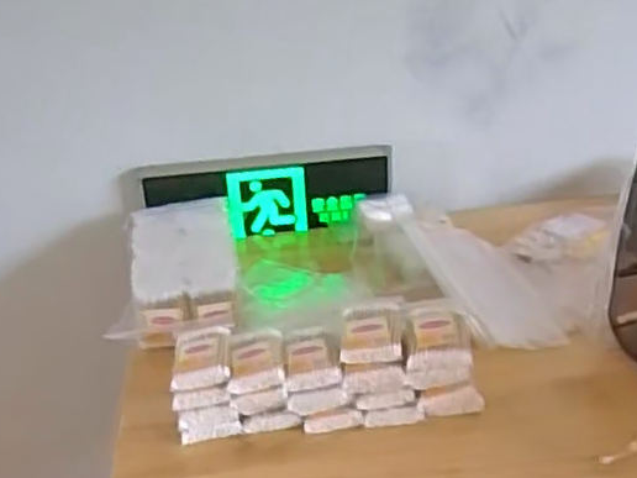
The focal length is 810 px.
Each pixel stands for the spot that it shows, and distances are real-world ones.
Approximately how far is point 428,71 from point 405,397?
0.495 m

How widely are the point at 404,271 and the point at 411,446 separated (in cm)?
24.7

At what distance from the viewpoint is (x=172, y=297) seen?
0.874 meters

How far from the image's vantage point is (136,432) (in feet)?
2.562

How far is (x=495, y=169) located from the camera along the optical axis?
1.120 m

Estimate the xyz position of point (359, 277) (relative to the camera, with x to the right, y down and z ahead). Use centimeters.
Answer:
(4.8, 4.5, 95.6)

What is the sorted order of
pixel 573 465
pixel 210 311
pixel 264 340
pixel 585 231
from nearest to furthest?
1. pixel 573 465
2. pixel 264 340
3. pixel 210 311
4. pixel 585 231

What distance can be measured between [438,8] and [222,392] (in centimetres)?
58.6

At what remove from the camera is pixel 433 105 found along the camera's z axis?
1.111 meters

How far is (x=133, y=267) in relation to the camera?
3.003ft

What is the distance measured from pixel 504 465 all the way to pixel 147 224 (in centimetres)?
51.6

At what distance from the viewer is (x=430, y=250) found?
95.9cm

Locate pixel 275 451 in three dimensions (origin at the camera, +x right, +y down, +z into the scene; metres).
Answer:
(-0.040, 0.199, 0.759)

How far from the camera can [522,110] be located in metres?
1.086

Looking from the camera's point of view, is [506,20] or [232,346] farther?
[506,20]

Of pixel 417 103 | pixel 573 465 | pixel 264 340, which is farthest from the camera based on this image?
pixel 417 103

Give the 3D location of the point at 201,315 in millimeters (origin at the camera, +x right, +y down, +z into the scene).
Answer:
(-130, 85, 898)

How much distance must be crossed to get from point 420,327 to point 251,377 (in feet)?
0.554

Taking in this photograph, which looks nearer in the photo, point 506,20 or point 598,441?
point 598,441

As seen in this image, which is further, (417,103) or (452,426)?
(417,103)

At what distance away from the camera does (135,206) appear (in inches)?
41.91

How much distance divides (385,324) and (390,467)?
0.436ft

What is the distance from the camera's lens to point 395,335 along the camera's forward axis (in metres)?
0.788
